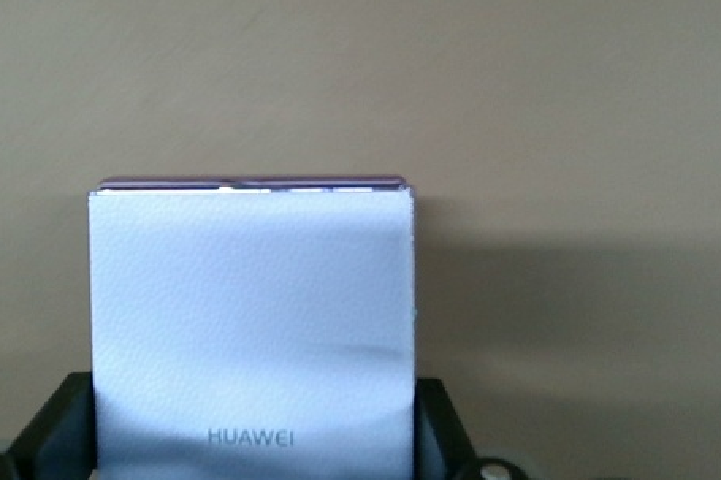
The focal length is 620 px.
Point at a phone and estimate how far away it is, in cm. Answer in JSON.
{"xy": [254, 300], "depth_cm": 13.5}
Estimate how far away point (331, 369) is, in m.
0.135
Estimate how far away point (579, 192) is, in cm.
18.6
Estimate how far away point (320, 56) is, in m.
0.191
